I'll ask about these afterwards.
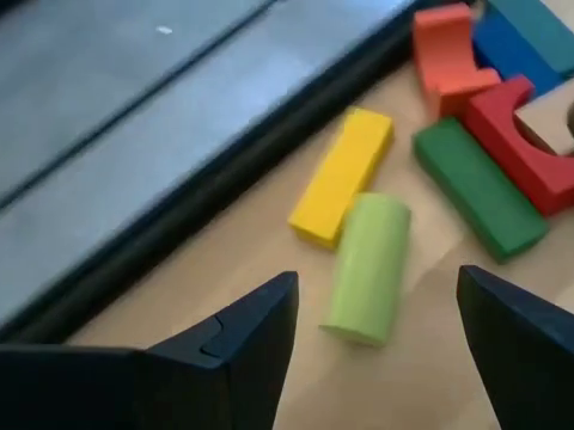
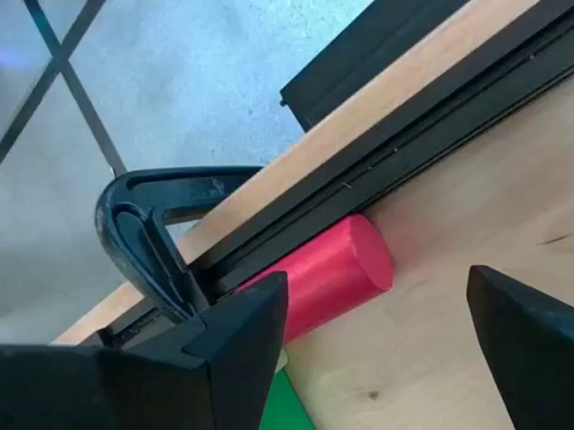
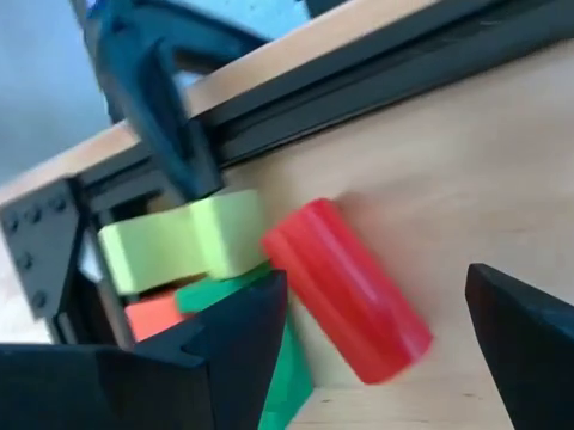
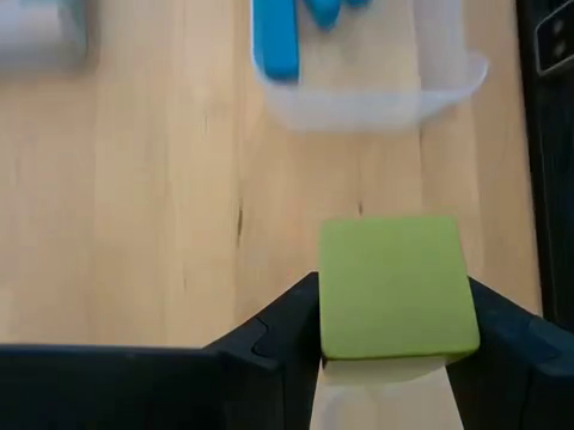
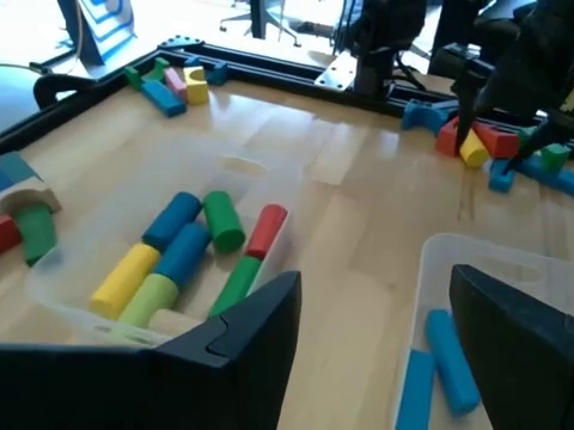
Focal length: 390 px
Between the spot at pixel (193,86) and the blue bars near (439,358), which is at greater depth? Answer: The spot at pixel (193,86).
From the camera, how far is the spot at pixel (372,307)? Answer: About 0.338 m.
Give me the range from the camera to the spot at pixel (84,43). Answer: About 2.692 m.
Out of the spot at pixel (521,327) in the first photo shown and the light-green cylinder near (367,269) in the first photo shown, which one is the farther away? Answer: The light-green cylinder near (367,269) in the first photo shown.
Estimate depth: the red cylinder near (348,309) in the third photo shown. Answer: About 0.123 m.
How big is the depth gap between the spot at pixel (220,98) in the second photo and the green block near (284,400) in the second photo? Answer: About 0.948 m.
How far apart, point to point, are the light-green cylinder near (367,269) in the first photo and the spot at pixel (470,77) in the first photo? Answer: About 0.110 m.
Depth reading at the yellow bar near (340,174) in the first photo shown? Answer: About 0.192 m.
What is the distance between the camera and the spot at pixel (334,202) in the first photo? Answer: About 0.186 m.
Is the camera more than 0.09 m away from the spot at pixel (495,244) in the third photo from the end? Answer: Yes.
